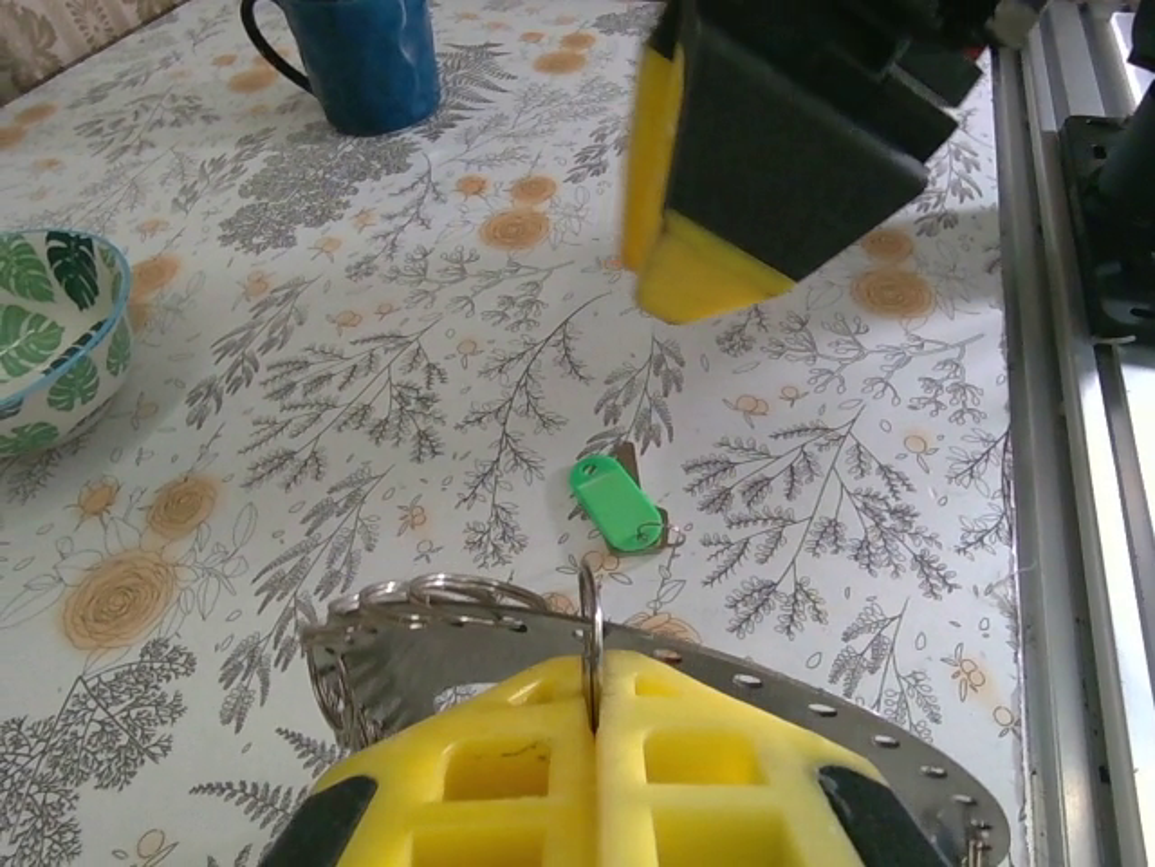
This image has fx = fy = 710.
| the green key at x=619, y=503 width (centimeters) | 2.3 |
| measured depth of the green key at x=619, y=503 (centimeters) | 26.9 |
